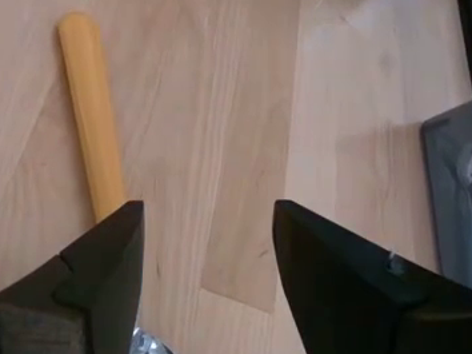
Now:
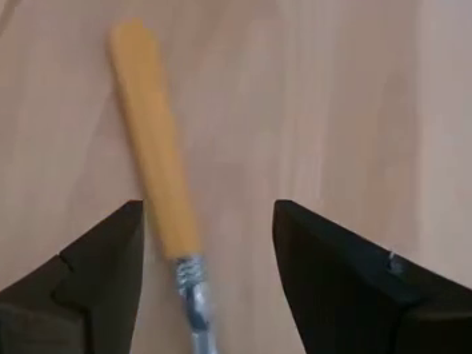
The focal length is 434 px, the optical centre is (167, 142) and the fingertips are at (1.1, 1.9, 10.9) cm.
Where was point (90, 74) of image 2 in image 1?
[38, 54]
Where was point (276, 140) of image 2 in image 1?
[189, 142]
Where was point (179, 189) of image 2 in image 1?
[116, 177]
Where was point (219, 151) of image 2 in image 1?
[145, 148]
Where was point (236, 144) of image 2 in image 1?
[158, 143]
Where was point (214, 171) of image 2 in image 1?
[140, 163]
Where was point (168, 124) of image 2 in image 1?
[109, 116]
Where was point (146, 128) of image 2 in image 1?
[90, 117]
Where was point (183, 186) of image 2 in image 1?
[118, 174]
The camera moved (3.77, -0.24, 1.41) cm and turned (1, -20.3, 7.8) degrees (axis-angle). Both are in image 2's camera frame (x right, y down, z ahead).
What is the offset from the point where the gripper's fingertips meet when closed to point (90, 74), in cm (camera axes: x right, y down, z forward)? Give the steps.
Same point in image 1: (38, 54)
Lens distortion: small
Without the rotation = (38, 54) rotated by (-1, 20.3, -7.8) degrees = (185, 73)
Parallax in x = 185 - 90 = 95 px
Pixels from centre = 185 - 167 = 18 px
Depth = (focal length · move right - pixels from centre · move ahead) / parallax = (434 · 3.77 - 18 · 1.41) / 95 = (1636.18 - 25.38) / 95 = 1610.8 / 95 = 17.0 cm
Right of the camera = (x - centre x) · depth / focal length = (90 - 167) · 17.0 / 434 = -3.0 cm
Down from the camera = (y - centre y) · depth / focal length = (74 - 142) · 17.0 / 434 = -2.7 cm
From the fingertips = (right, down, depth) - fingertips = (-3.0, -2.7, 17.0) - (1.1, 1.9, 10.9) = (-4.1, -4.6, 6.1) cm
Between the fingers? no
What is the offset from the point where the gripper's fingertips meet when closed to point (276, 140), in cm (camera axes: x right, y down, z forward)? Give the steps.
Same point in image 1: (189, 142)
Lens distortion: small
Without the rotation = (189, 142) rotated by (-1, 20.3, -7.8) degrees = (353, 136)
Parallax in x = 353 - 276 = 77 px
Pixels from centre = 353 - 167 = 186 px
Depth = (focal length · move right - pixels from centre · move ahead) / parallax = (434 · 3.77 - 186 · 1.41) / 77 = (1636.18 - 262.26) / 77 = 1373.92 / 77 = 17.8 cm
Right of the camera = (x - centre x) · depth / focal length = (276 - 167) · 17.8 / 434 = 4.5 cm
Down from the camera = (y - centre y) · depth / focal length = (140 - 142) · 17.8 / 434 = -0.1 cm
From the fingertips = (right, down, depth) - fingertips = (4.5, -0.1, 17.8) - (1.1, 1.9, 10.9) = (3.4, -2.0, 6.9) cm
Between the fingers? no
